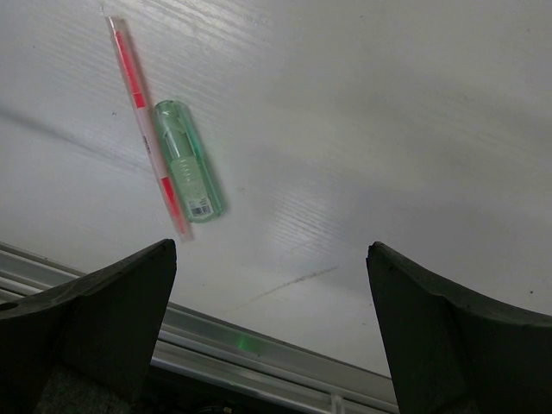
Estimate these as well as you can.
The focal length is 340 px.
[INFO] camera depth of pixel column 293, row 106 (millimetres): 217
[INFO] camera depth of pixel column 348, row 335 (millimetres): 288
[INFO] camera depth of pixel column 348, row 163 (millimetres): 230
[INFO] camera depth of pixel column 172, row 321 (millimetres): 293
